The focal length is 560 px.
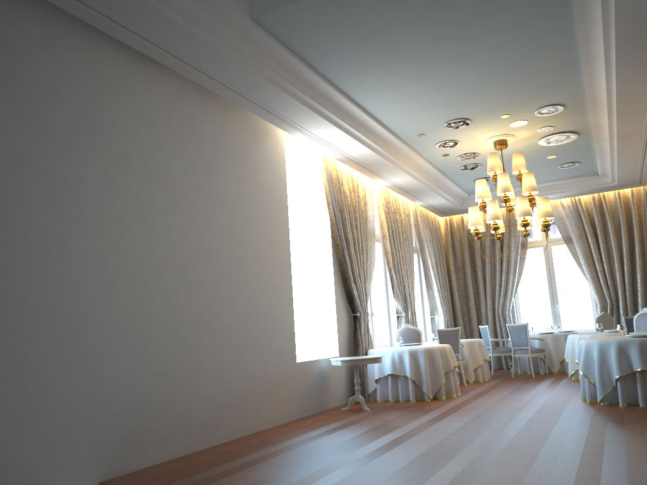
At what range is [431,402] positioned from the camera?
859 cm

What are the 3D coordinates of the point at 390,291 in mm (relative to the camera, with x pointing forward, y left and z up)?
(11878, -1426, -1038)

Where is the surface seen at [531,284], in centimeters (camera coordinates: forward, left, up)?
(2041, -758, -153)

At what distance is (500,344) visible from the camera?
1317 centimetres

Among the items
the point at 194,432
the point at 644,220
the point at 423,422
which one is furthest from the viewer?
the point at 644,220

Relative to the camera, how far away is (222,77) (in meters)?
6.32

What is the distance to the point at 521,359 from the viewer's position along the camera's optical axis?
12447 mm

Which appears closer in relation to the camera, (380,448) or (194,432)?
(380,448)

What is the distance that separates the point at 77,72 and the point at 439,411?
5992mm

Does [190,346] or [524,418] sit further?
[524,418]

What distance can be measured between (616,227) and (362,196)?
684 centimetres

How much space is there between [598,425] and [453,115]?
15.8ft

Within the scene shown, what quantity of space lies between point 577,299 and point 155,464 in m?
17.7

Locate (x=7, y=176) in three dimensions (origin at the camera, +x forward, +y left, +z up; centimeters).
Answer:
(443, 250, 52)

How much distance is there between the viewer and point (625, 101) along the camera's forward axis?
25.5 feet

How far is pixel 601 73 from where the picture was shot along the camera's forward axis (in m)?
7.25

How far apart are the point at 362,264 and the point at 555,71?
14.7 feet

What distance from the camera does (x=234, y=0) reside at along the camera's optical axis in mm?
5441

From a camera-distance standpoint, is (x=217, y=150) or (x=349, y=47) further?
(x=217, y=150)

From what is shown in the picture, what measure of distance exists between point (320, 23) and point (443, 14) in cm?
127

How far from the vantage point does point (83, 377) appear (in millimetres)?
4814

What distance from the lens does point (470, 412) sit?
292 inches

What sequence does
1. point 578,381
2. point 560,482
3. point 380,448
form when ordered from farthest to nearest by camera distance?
point 578,381, point 380,448, point 560,482
